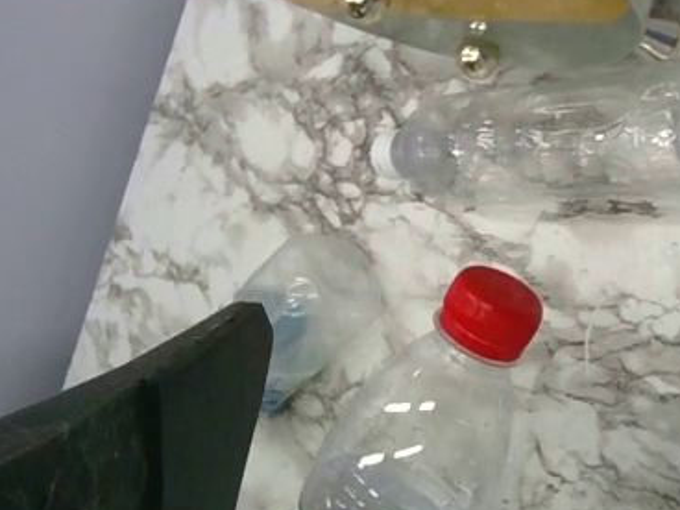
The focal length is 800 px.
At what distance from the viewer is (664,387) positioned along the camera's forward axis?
14.15 inches

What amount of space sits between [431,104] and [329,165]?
3.95 inches

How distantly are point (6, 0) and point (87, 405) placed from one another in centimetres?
73.4

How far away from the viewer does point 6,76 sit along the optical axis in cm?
77.0

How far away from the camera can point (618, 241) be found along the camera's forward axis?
391 millimetres

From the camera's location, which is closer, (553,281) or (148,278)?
(553,281)

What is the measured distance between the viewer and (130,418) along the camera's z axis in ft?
0.344

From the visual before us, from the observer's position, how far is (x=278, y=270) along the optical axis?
500 millimetres

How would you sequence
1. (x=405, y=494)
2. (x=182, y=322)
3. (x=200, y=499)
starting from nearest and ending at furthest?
(x=200, y=499), (x=405, y=494), (x=182, y=322)

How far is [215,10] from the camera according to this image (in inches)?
29.38

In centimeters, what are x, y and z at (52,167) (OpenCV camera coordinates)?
(-25.8, -8.3, 81.1)

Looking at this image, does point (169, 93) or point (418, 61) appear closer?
point (418, 61)

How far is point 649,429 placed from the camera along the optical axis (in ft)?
1.188

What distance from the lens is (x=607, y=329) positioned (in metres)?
0.388

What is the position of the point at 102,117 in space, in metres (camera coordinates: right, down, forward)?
(-0.219, -0.132, 0.823)

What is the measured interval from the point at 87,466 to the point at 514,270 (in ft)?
1.197

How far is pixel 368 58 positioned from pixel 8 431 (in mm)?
498
